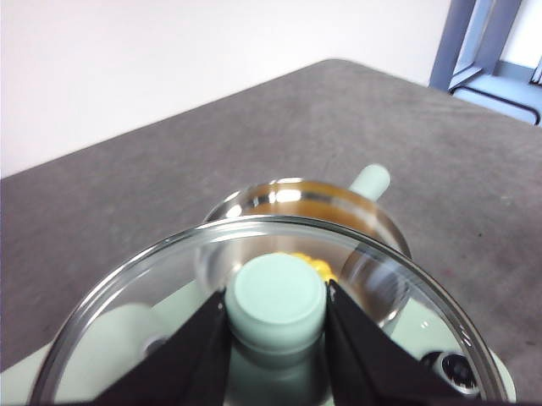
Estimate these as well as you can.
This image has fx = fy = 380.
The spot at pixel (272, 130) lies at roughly 68.7 cm from the camera.
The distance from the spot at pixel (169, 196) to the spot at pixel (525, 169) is 55.4 cm.
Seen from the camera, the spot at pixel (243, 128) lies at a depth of 68.5 cm.
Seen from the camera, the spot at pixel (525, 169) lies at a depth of 61.8 cm.
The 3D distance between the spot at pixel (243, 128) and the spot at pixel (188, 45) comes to 17.1 cm.
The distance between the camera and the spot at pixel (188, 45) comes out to 67.1 cm.
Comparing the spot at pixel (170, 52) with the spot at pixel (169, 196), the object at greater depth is the spot at pixel (170, 52).
